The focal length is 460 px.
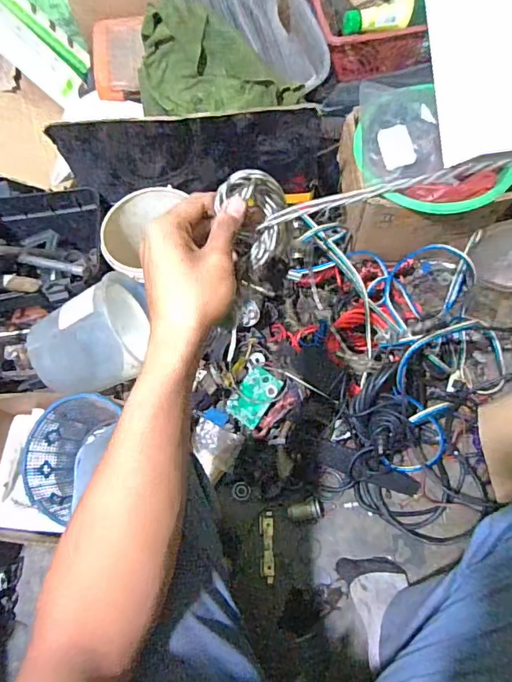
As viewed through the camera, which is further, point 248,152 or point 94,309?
point 248,152

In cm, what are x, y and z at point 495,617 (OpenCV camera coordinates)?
(19.9, 23.0, 35.5)

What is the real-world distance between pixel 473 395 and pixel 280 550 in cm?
43.6

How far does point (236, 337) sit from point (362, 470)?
31.6cm

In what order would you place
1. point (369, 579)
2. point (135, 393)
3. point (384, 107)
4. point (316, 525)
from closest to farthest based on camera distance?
point (135, 393)
point (369, 579)
point (316, 525)
point (384, 107)

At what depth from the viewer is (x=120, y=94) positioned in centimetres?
87.5

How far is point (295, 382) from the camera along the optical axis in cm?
79.6

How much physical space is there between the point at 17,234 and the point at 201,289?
0.76 meters

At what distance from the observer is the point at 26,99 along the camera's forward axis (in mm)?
899

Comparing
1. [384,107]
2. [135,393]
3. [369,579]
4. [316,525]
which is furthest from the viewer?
[384,107]

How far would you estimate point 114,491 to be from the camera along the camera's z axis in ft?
1.07

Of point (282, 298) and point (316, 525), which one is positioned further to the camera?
point (282, 298)

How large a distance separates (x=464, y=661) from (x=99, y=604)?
0.31m

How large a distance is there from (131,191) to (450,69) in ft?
1.82

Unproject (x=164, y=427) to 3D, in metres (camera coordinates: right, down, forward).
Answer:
(-0.069, 0.067, 0.338)

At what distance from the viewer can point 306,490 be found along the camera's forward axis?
2.578 ft

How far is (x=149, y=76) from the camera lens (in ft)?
2.62

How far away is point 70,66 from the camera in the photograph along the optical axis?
0.91 meters

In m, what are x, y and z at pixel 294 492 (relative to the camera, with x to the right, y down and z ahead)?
(0.068, 0.273, 0.786)

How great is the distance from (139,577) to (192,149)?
0.69 meters

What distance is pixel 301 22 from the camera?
0.83m

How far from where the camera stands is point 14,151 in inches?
34.22

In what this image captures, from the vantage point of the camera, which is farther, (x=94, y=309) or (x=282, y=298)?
(x=282, y=298)
